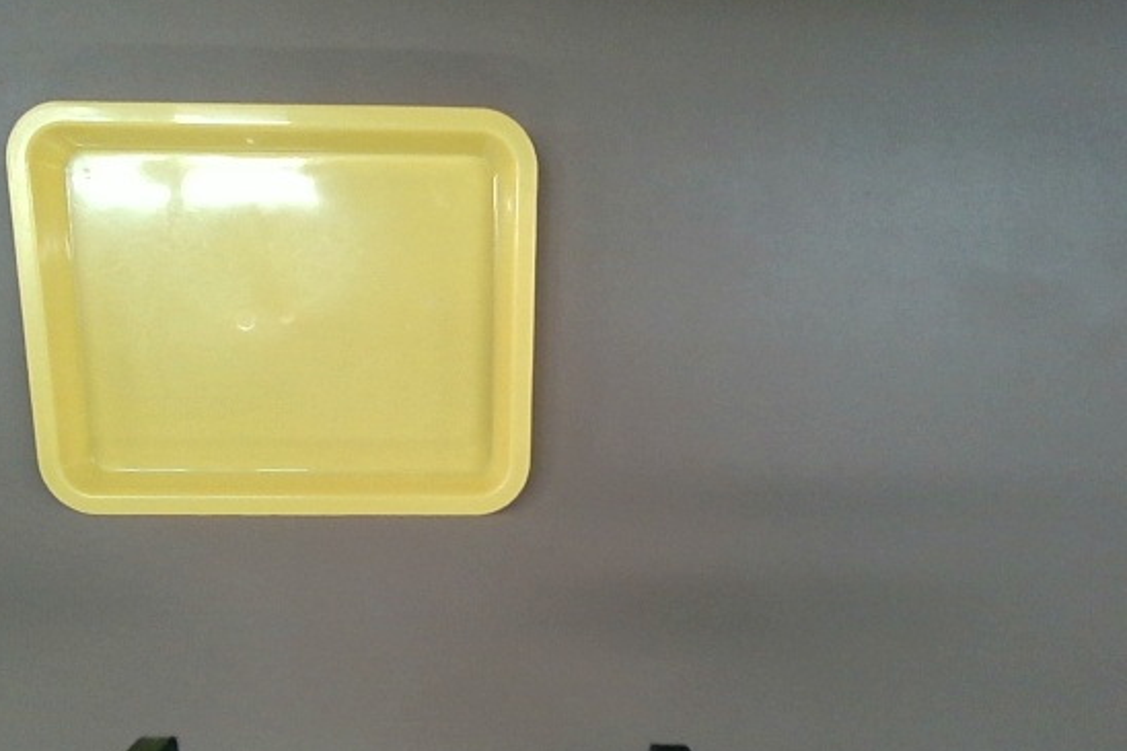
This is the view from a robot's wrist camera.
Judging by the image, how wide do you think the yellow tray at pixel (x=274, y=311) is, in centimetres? 33.6 cm.
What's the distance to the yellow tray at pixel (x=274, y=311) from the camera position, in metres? 0.549 m.
